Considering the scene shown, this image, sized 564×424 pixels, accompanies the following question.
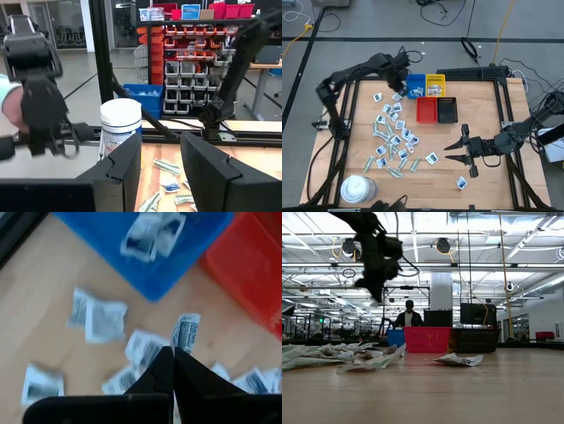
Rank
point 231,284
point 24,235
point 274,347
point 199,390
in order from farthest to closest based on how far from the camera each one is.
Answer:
point 274,347
point 24,235
point 231,284
point 199,390

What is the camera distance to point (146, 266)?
0.733 feet

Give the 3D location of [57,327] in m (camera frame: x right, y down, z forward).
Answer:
(-0.099, 0.012, 0.231)

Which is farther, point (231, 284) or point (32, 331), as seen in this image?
point (32, 331)

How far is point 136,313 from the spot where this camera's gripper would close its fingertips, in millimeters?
131

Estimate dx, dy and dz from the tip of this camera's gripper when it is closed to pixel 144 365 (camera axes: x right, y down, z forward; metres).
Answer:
(-0.011, 0.041, 0.138)

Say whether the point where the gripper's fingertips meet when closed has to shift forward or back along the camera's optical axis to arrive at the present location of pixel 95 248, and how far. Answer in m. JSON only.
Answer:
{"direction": "forward", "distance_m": 0.057}

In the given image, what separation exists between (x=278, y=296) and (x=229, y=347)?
9.5 cm

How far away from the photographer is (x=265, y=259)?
23.3 cm

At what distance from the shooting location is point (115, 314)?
221 mm

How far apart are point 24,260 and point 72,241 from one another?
0.06 m

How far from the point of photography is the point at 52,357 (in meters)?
0.24

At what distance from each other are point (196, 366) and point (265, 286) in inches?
8.87

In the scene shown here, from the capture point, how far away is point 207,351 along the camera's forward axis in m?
0.25

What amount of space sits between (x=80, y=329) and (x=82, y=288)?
48 mm

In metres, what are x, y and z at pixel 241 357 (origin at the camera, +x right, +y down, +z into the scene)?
(0.142, 0.056, 0.260)

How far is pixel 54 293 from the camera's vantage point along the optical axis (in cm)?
22.3

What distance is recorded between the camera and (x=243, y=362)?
262mm

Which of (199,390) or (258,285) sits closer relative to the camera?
(199,390)

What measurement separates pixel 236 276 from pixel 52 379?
264 mm

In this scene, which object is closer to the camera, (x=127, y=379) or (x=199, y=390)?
(x=199, y=390)

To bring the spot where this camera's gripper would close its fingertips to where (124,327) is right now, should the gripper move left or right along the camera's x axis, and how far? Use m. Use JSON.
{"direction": "left", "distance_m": 0.037}

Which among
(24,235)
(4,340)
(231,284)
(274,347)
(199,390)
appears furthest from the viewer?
(274,347)

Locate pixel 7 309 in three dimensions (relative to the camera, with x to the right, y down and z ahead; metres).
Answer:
(-0.150, -0.010, 0.223)

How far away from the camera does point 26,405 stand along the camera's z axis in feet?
0.80

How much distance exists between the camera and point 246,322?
25.0 cm

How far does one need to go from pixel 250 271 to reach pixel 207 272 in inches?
2.31
